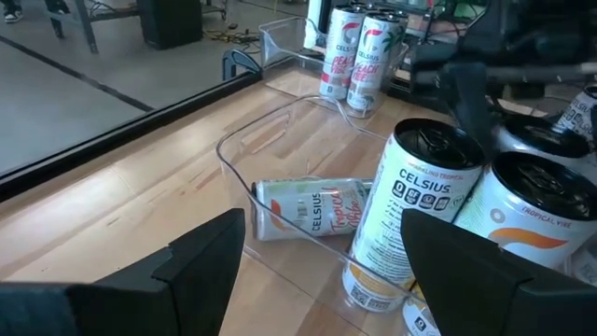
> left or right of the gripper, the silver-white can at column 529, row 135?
right
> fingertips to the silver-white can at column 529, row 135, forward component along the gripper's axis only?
~10.0 centimeters
